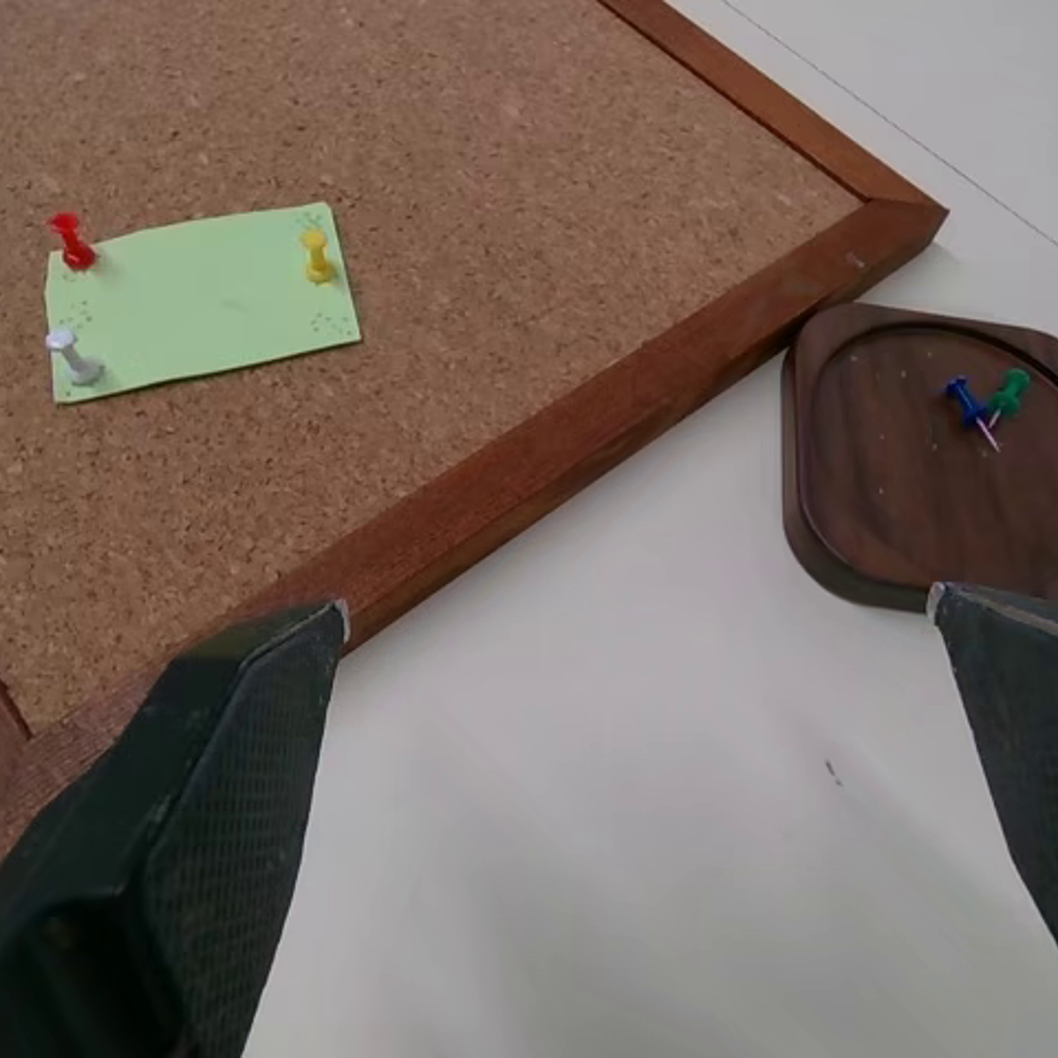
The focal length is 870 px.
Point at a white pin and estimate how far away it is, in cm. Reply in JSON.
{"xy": [71, 351], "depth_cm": 20.1}
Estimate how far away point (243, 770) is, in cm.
7.2
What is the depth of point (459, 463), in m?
0.206
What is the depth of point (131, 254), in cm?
22.7
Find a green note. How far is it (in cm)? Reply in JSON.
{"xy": [203, 300], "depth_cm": 22.2}
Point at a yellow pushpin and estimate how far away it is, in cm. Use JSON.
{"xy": [314, 254], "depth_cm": 22.4}
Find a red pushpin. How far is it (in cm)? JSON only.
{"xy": [71, 234], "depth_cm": 21.8}
